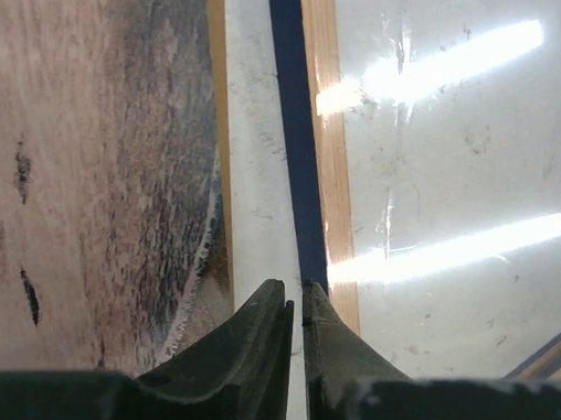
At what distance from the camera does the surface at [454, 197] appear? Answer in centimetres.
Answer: Depth: 26.0 cm.
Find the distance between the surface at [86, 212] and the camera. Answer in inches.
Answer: It's roughly 5.8 in from the lens.
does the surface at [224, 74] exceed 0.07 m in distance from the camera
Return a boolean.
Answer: true
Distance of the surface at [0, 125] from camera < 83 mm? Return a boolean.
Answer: false
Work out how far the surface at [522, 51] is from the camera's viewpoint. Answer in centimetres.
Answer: Looks like 27.5 cm.
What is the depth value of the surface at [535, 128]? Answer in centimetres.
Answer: Roughly 29.6 cm from the viewpoint.
